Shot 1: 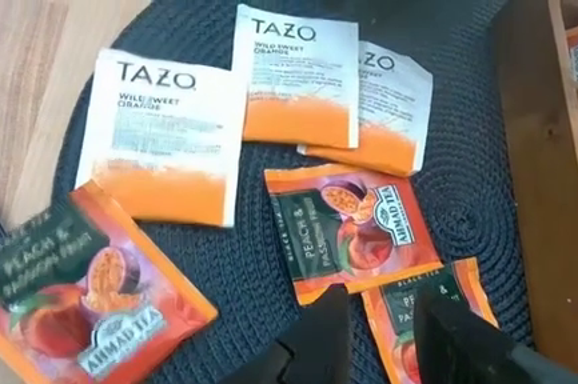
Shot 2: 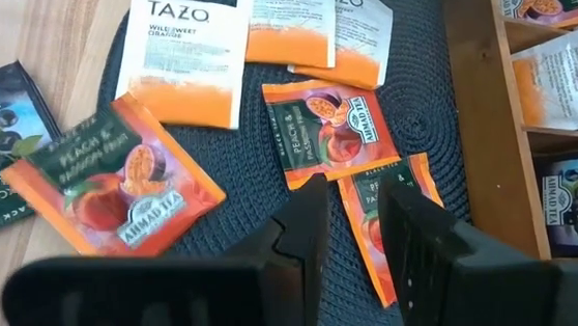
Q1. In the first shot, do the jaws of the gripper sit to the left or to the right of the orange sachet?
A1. Right

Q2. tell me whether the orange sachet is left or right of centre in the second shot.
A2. Left

